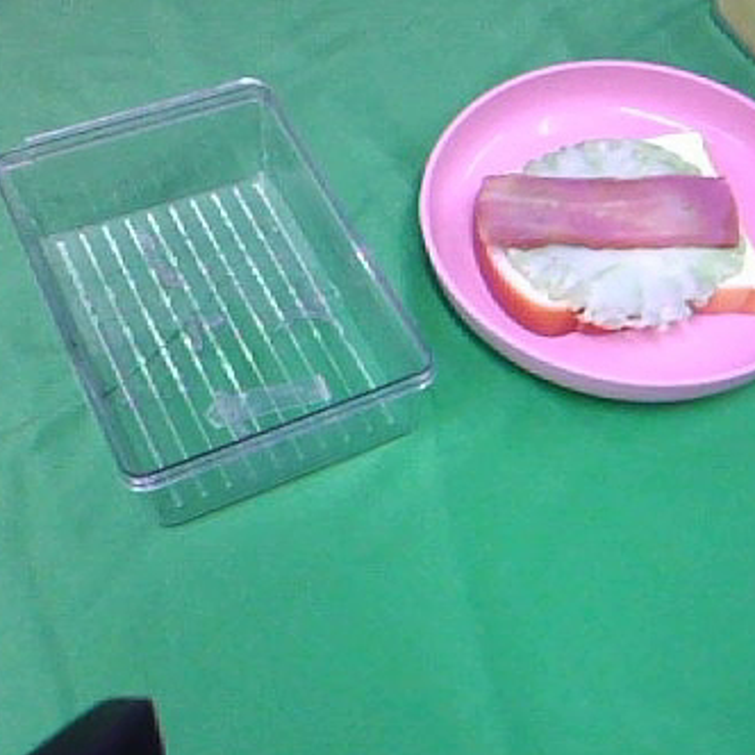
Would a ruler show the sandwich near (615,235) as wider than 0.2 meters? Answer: No
